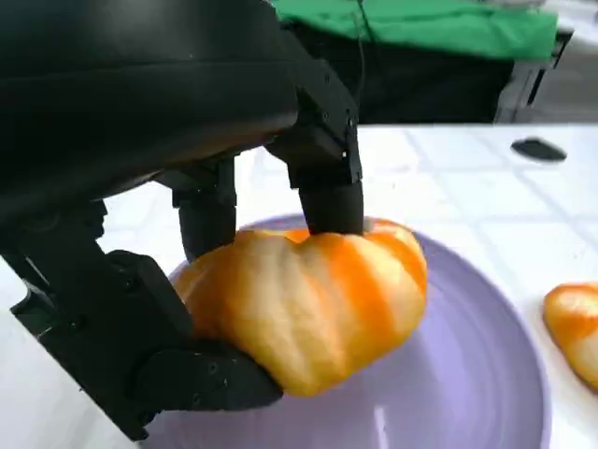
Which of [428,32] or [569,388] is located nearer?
[569,388]

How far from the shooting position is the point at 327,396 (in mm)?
181

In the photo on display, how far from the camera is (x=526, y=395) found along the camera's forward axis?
0.540ft

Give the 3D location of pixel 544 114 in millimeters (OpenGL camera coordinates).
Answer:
(462, 215, -700)

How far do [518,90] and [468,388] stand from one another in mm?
667

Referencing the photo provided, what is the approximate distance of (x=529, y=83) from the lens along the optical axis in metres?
0.665

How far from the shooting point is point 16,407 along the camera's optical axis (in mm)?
175

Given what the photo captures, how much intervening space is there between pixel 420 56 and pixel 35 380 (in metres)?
0.669

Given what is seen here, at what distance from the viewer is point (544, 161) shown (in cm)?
41.0

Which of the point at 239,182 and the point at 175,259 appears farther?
the point at 239,182

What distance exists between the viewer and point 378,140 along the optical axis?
450 millimetres

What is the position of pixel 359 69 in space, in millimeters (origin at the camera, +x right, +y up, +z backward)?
(95, 269, -628)

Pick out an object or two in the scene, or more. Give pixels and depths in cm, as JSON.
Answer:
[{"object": "plate", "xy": [467, 383], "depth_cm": 18.5}, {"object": "bread", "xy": [575, 327], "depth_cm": 19.2}]

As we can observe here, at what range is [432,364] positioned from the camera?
196 mm

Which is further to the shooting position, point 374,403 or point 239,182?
point 239,182

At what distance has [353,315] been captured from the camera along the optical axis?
11.0 centimetres

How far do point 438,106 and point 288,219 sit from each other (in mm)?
525

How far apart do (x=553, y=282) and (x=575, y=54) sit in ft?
2.019
